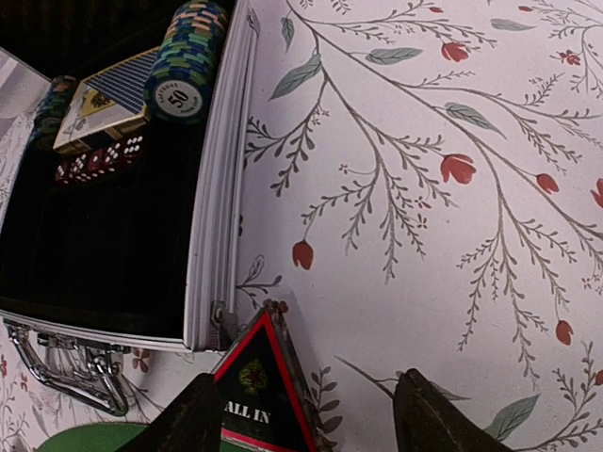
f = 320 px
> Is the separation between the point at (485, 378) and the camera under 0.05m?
No
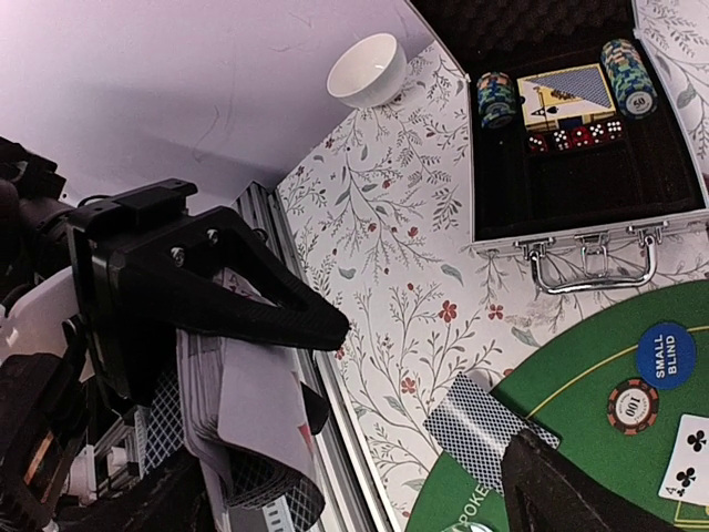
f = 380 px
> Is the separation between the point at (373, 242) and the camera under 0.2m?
No
